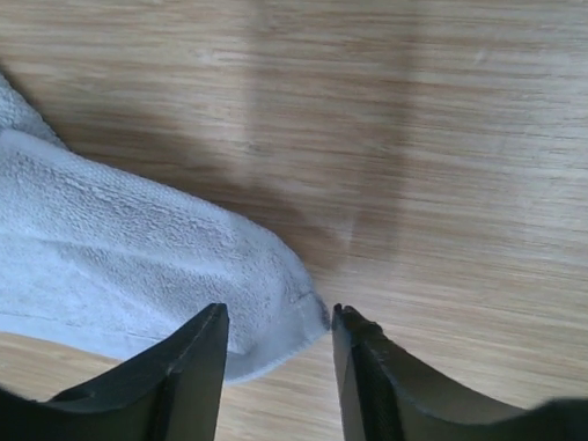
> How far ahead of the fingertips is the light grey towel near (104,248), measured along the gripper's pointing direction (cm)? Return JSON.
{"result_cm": 2.5}
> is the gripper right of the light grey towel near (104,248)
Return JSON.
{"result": true}
